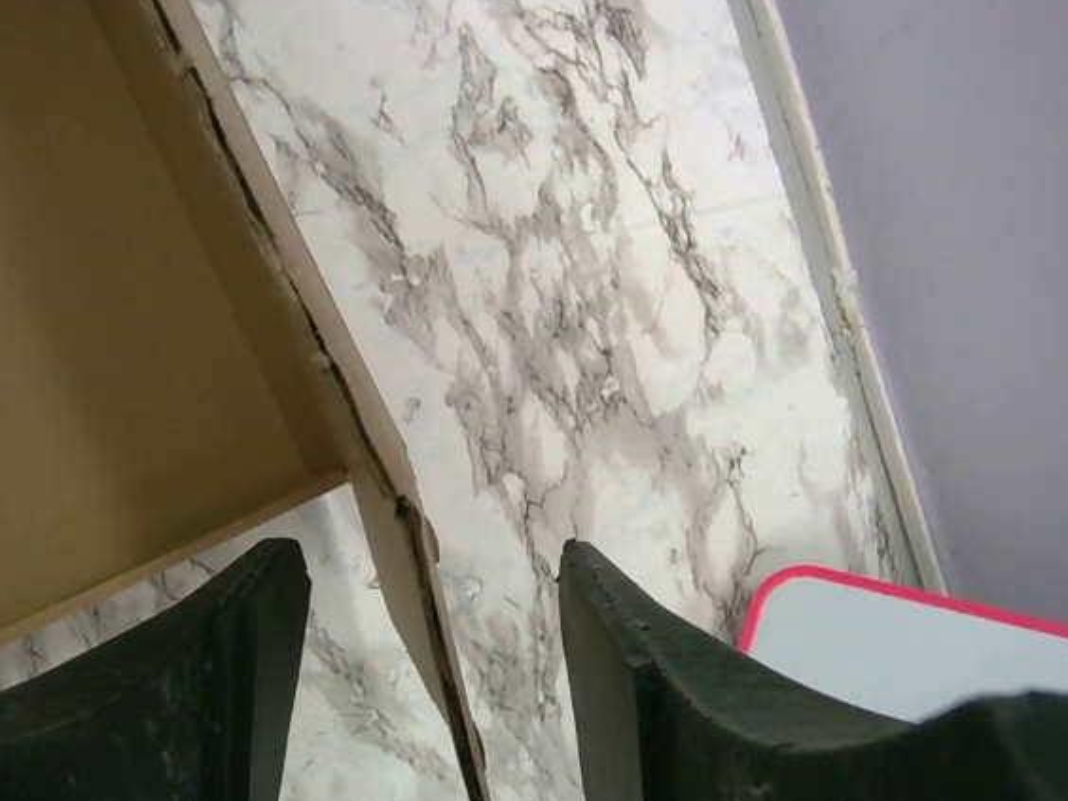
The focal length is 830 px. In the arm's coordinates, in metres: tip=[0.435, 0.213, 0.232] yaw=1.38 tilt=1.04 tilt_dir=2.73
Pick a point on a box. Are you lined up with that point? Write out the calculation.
Box: at (10, 377)
Where the gripper would land if lowered straight down: (274, 561)
Offset right in the picture: about -0.105 m
Offset up in the picture: about 0.072 m
Picture right, in the arm's axes = (cos(yaw), sin(yaw)) = (cos(1.38), sin(1.38)) = (0.190, 0.982)
Picture up, in the arm's axes = (-sin(yaw), cos(yaw)) = (-0.982, 0.190)
Move = offset right * picture right + offset up * picture up = -0.105 * (0.190, 0.982) + 0.072 * (-0.982, 0.190) = (-0.091, -0.089) m
New position = tip + move = (0.435, 0.213) + (-0.091, -0.089) = (0.344, 0.124) m
Distance to move = sqrt((-0.091)^2 + (-0.089)^2) = 0.127 m
Lined up (within 0.02 m)? 0.127 >= 0.02, so no
